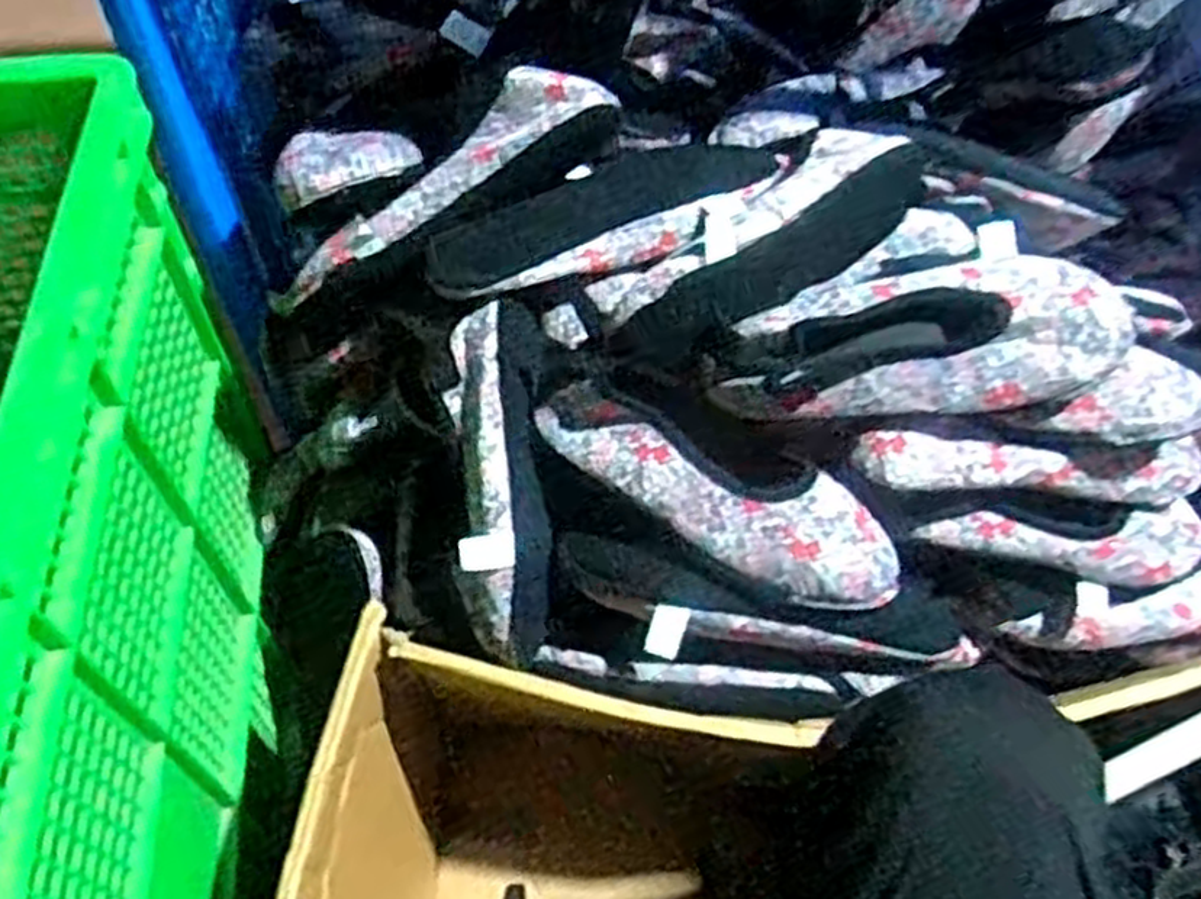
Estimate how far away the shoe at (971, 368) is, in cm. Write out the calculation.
Edges: (709, 390), (1136, 341)
True size across the view ~ 26.6 cm
Apparent size = sqrt((1136 - 709)**2 + (390 - 341)**2) = 430 px
Focal length ~ 1050 px
Distance from the camera = focal length * true size / apparent size = 1050 * 26.6 / 430 = 65.0 cm
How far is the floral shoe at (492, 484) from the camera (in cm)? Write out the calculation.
Edges: (492, 300), (511, 665)
True size across the view ~ 24.2 cm
Apparent size = sqrt((511 - 492)**2 + (665 - 300)**2) = 365 px
Distance from the camera = focal length * true size / apparent size = 1050 * 24.2 / 365 = 69.6 cm
